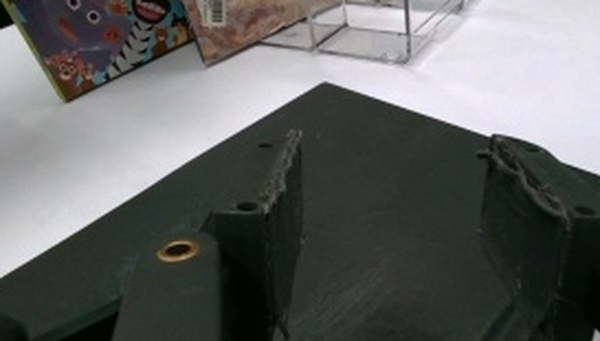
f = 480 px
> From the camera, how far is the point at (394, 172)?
17.6 centimeters
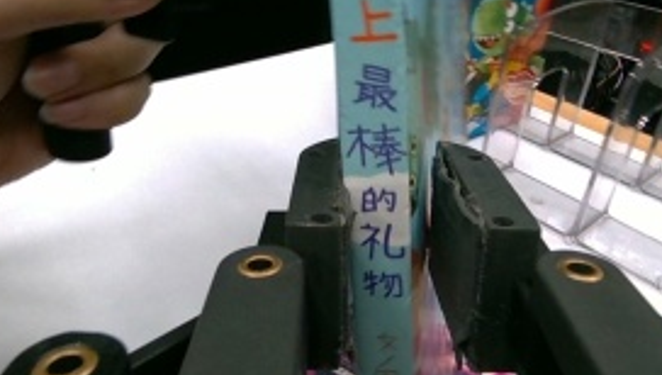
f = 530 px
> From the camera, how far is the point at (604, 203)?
35.3 centimeters
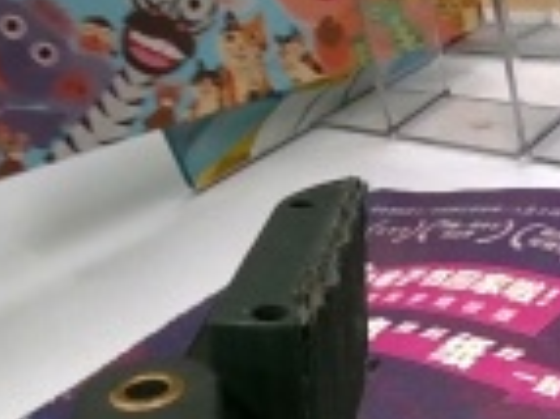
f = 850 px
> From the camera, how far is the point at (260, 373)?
7.7 centimeters
